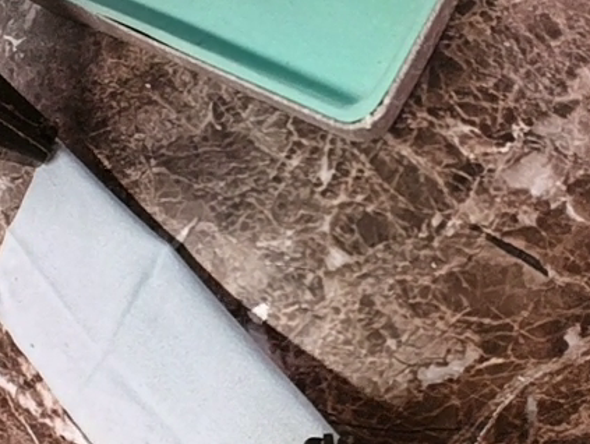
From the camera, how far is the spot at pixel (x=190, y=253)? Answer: 13.0 cm
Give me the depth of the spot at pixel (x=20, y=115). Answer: 12.4 cm
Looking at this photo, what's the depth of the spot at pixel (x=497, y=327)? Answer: 10.2 cm
